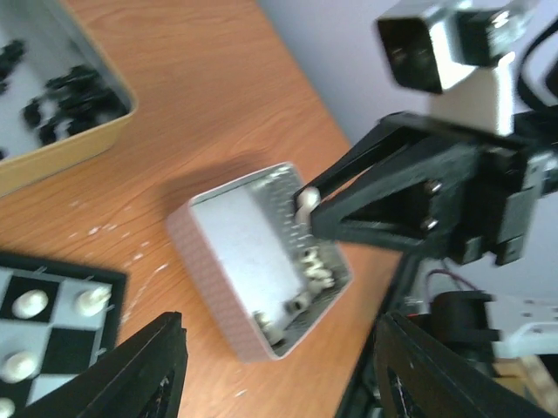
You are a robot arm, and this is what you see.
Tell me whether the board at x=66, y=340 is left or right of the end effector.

left

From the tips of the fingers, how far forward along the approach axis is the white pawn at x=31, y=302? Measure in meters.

0.103 m

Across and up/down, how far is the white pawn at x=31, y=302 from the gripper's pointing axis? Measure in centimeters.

16.4 cm to the left / 7.8 cm down

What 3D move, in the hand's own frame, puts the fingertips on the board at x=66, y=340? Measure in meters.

0.148 m to the left / 0.109 m down / 0.102 m forward

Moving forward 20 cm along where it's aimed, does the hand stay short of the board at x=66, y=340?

no

